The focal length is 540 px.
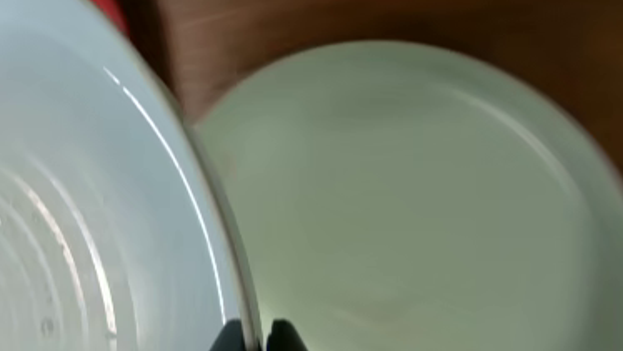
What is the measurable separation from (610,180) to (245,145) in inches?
5.13

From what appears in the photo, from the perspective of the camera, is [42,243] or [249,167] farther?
[249,167]

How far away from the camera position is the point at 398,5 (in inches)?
8.15

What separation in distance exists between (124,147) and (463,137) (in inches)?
5.18

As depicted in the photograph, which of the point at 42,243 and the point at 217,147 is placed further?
the point at 217,147

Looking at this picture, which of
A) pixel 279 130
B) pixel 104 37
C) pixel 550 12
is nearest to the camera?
pixel 104 37

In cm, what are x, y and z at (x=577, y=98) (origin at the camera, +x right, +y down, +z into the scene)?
(9.1, -2.7, 19.5)

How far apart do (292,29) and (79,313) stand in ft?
0.480

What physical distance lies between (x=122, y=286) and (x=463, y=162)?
135 millimetres

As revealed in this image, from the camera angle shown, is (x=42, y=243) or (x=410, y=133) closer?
(x=42, y=243)

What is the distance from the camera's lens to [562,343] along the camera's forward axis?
20.5cm

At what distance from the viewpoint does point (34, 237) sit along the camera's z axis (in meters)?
0.116

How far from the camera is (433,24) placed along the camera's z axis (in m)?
0.205

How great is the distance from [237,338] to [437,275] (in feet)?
0.480

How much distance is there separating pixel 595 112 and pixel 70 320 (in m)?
0.177

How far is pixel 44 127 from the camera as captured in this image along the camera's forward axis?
4.29 inches

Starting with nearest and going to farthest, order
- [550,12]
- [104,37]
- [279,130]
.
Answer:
[104,37]
[550,12]
[279,130]

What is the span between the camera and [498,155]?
197 millimetres

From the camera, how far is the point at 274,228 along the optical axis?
0.233 metres

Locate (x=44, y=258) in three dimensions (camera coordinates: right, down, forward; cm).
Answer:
(-6.0, 1.9, 11.6)

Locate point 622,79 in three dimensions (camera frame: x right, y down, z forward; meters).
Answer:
(0.104, -0.033, 0.190)

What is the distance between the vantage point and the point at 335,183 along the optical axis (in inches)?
8.69

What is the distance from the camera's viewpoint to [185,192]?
10.4cm
